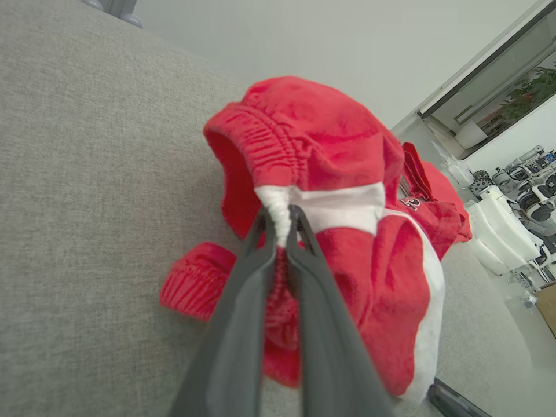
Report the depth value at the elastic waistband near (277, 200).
Approximately 90 mm
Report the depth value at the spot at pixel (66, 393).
Approximately 92 mm
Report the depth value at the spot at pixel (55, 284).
Approximately 105 mm
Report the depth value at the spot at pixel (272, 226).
Approximately 89 mm
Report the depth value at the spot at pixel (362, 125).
Approximately 117 mm
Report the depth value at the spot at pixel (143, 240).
Approximately 135 mm
